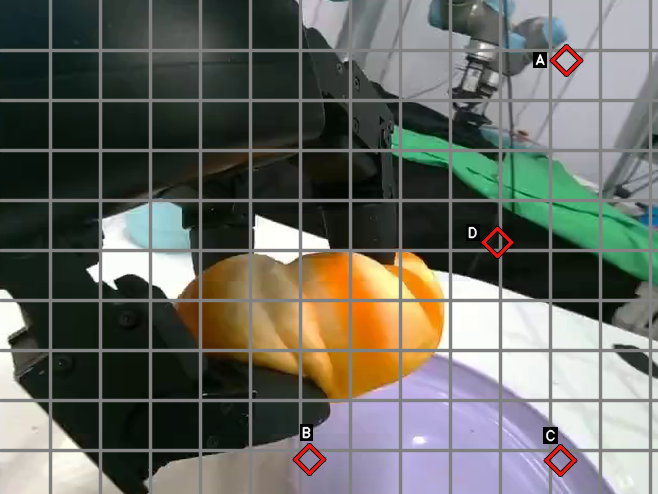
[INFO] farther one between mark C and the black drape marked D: the black drape marked D
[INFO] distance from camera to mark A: 1746 mm
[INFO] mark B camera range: 212 mm
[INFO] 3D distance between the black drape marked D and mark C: 483 mm
